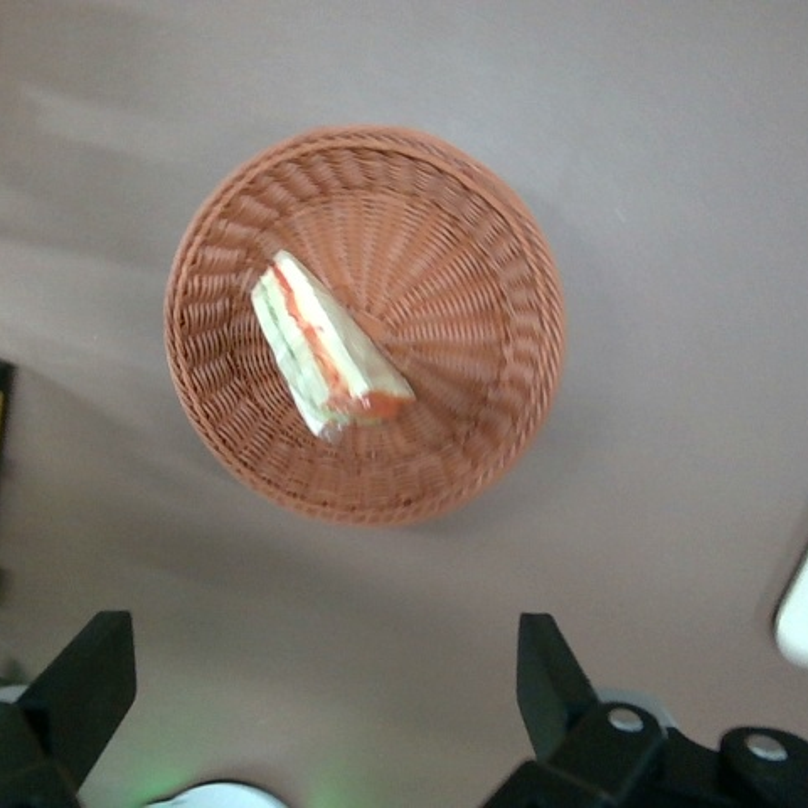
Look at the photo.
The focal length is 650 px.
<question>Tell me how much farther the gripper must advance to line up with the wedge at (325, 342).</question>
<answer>Around 0.286 m</answer>
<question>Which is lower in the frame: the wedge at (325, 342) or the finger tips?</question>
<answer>The finger tips</answer>
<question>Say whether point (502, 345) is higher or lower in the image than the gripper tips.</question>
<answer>Higher</answer>
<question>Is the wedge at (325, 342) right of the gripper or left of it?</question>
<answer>Left</answer>
